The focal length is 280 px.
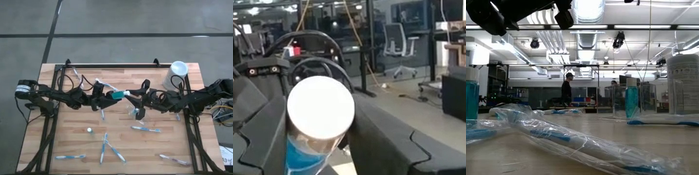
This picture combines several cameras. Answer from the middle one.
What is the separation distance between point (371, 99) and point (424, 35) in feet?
6.072

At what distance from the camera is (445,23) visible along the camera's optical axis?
4.001 metres

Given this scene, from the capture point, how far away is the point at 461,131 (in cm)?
335.1

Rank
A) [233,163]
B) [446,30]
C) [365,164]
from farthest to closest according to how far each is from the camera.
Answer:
[446,30]
[365,164]
[233,163]

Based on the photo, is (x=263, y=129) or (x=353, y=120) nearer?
(x=263, y=129)

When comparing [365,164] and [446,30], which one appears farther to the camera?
[446,30]

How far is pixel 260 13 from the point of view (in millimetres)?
4562

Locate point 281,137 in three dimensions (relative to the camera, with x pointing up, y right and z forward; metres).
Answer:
(-0.014, -0.019, 0.079)

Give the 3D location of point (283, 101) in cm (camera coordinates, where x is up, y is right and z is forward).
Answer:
(-0.5, -2.3, 9.7)

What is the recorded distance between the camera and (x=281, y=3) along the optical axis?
4.657 meters

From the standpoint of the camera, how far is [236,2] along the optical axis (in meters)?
4.411

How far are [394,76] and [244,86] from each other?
5618 millimetres

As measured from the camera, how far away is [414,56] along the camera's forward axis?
568.1 cm

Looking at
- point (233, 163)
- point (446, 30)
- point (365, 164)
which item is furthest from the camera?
point (446, 30)

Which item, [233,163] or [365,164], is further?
[365,164]

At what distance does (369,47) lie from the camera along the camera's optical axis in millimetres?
5330

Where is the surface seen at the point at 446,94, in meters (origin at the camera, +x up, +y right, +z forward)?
(-0.072, 1.158, 3.786)

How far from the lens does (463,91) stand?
355.1 centimetres

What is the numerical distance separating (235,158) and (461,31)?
4.099 m

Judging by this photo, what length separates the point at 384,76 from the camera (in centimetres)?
572.8

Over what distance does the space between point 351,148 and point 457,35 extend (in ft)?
13.325

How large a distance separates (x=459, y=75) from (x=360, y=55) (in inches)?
76.41

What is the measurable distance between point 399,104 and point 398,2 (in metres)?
2.128
